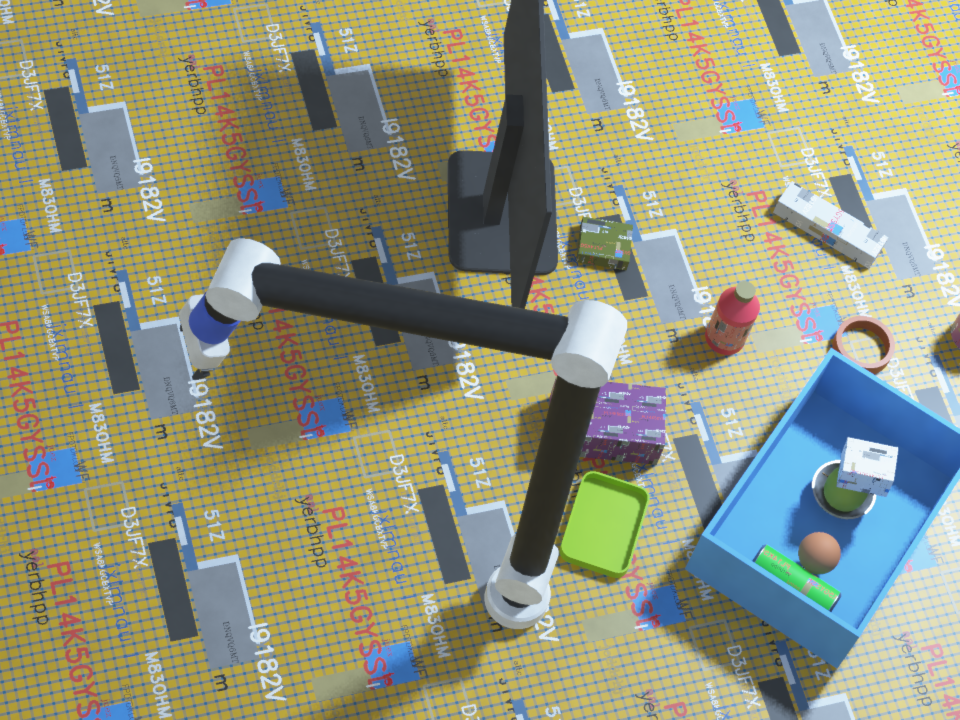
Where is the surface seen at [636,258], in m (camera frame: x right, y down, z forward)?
(0.244, -0.158, 3.646)

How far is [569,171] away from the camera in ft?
12.171

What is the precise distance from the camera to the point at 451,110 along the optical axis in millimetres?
3738

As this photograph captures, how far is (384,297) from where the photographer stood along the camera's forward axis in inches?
109.08

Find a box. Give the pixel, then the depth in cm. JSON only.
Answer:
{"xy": [830, 225], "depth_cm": 367.9}

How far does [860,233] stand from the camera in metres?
3.678

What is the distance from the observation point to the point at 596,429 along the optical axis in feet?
11.204

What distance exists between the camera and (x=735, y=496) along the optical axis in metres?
3.335

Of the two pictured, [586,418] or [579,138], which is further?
[579,138]

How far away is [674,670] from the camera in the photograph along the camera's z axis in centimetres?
331.8

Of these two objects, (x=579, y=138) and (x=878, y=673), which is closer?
(x=878, y=673)

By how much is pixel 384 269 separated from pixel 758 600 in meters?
0.766

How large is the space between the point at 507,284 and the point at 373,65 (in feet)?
1.475

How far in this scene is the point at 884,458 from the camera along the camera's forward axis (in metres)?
3.376

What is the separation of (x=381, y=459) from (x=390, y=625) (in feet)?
0.857

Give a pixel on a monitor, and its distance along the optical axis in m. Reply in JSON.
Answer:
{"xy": [512, 175], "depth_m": 3.515}

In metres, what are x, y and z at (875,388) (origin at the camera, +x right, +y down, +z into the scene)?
(0.586, 0.042, 3.465)

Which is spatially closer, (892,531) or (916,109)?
(892,531)

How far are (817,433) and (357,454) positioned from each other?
2.292 ft
